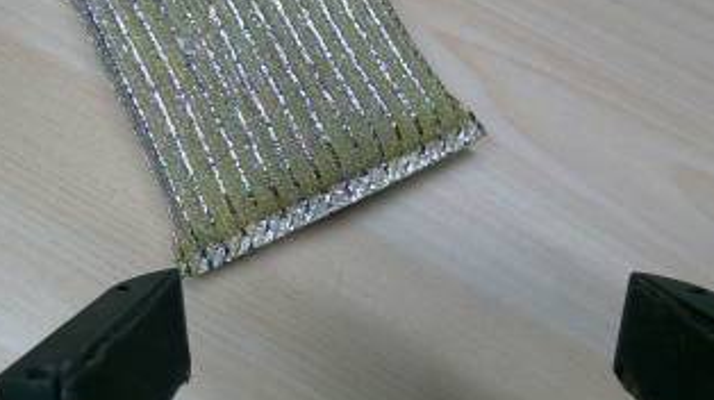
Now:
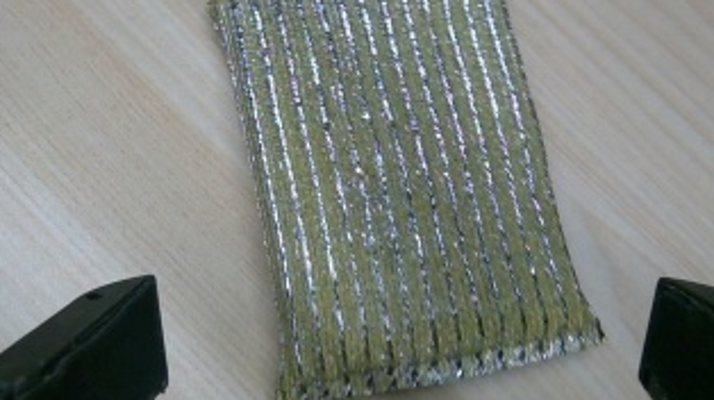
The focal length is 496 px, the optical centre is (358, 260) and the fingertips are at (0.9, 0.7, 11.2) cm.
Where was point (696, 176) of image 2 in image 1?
out of view
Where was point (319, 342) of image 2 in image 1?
[202, 198]
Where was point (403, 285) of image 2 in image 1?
[267, 121]
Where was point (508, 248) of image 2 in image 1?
[359, 64]
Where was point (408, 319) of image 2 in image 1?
[280, 151]
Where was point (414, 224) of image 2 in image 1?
[263, 65]
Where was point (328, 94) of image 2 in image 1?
out of view
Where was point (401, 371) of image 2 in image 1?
[293, 209]
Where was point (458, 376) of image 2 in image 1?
[351, 199]
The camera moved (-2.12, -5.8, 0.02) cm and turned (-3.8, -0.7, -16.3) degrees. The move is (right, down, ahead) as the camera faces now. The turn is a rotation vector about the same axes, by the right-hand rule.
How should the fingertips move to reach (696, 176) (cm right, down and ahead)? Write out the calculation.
In image 1: out of view, so can't triangulate
Depth by eye ≈ 16.4 cm
Right of the camera = (x − centre x) × depth ÷ focal length = (696 − 358) × 16.4 ÷ 496 = 11.2 cm
Down from the camera = (y − centre y) × depth ÷ focal length = (176 − 260) × 16.4 ÷ 496 = -2.8 cm
Offset = (right, down, depth) − fingertips = (11.2, -2.8, 16.4) − (0.9, 0.7, 11.2) = (10.3, -3.5, 5.2) cm
Between the fingers? no
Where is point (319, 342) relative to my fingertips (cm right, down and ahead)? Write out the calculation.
In image 1: (202, 198)
Lens distortion: small
Without the rotation = (202, 198) rotated by (3.8, 0.7, 16.3) degrees = (235, 124)
Parallax in y = 124 − 342 = -218 px
Pixels from centre = 124 − 260 = -136 px
Depth = (focal length × move down − pixels from centre × move ahead) ÷ parallax = (496 × (-5.8) − (-136) × 0.02) ÷ (-218) = (-2876.8 − (-2.72)) ÷ (-218) = -2874.08 ÷ (-218) = 13.2 cm
Right of the camera = (x − centre x) × depth ÷ focal length = (319 − 358) × 13.2 ÷ 496 = -1.0 cm
Down from the camera = (y − centre y) × depth ÷ focal length = (342 − 260) × 13.2 ÷ 496 = 2.2 cm
Offset = (right, down, depth) − fingertips = (-1.0, 2.2, 13.2) − (0.9, 0.7, 11.2) = (-1.9, 1.5, 2.0) cm
Between the fingers? no
